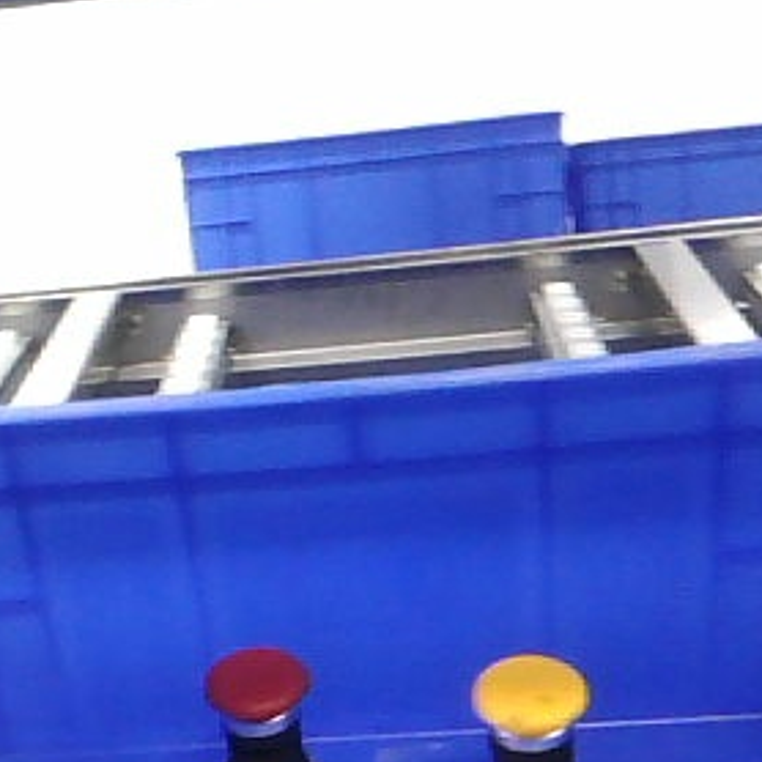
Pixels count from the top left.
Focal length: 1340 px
Q: If I drag the red button @ (259,686) straight toward the yellow button @ (527,694), which way does it move in the image, right or left?
A: Right.
Q: In a pixel editor, which arrow, left or right, would you hold to drag a marker placed on the yellow button @ (527,694) over to the red button @ (259,686)?
A: Left.
